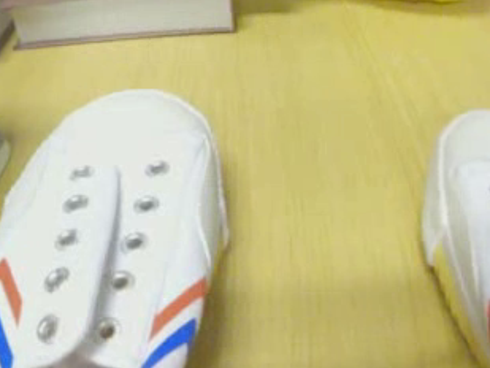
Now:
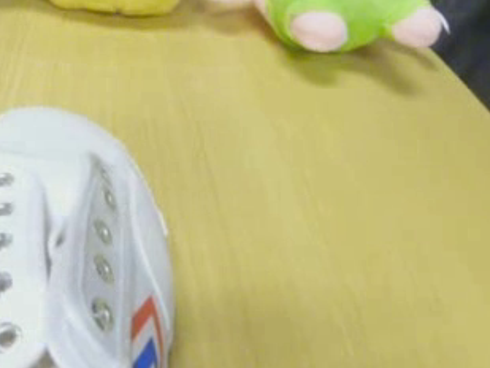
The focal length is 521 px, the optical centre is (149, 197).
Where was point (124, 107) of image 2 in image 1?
out of view
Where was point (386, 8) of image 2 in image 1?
out of view
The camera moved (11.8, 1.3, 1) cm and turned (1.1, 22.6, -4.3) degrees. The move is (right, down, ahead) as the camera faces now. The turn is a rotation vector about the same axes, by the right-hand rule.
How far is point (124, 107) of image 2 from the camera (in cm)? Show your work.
Match in image 1: out of view, so can't triangulate
Depth by eye: about 32.3 cm
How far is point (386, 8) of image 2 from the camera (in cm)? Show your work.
Match in image 1: out of view, so can't triangulate
Depth by eye: about 35.0 cm
